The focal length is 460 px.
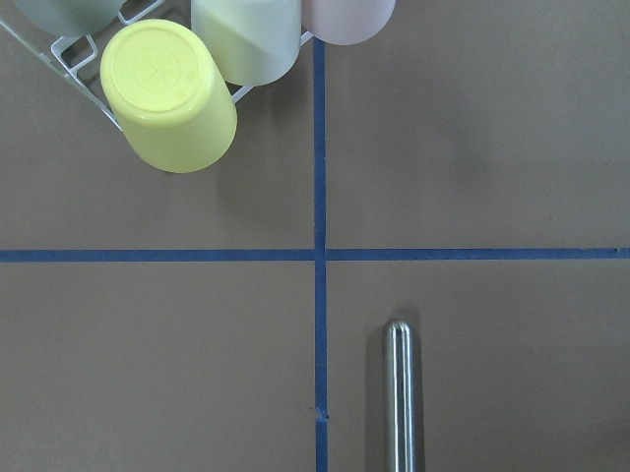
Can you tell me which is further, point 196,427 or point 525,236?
point 525,236

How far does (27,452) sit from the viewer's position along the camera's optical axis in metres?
0.369

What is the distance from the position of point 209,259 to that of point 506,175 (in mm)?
269

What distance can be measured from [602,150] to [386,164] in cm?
19.8

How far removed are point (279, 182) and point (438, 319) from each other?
181 mm

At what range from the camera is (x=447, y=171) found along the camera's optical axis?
40.1 centimetres

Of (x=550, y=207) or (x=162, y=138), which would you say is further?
(x=550, y=207)

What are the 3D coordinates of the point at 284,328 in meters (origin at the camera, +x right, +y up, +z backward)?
(-0.026, -0.076, -0.387)

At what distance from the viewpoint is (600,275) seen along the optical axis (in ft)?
1.328

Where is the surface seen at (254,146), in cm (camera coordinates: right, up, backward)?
(-5.2, 7.9, -39.2)

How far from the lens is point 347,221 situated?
1.293ft

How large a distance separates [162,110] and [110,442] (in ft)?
0.938

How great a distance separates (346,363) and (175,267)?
164 millimetres

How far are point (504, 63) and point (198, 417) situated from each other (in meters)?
0.406

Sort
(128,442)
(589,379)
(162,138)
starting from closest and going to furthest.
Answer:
(162,138) → (128,442) → (589,379)

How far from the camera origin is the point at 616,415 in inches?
15.74

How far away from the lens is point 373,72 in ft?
1.317

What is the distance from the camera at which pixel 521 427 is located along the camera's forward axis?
0.394m

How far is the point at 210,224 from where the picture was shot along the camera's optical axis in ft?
1.270

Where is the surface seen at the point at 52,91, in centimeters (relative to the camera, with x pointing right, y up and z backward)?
(-22.1, 12.4, -38.5)

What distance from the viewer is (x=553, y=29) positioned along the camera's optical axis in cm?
41.3

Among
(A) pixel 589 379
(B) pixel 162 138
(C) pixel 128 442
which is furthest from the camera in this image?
(A) pixel 589 379

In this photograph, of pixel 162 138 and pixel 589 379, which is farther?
pixel 589 379
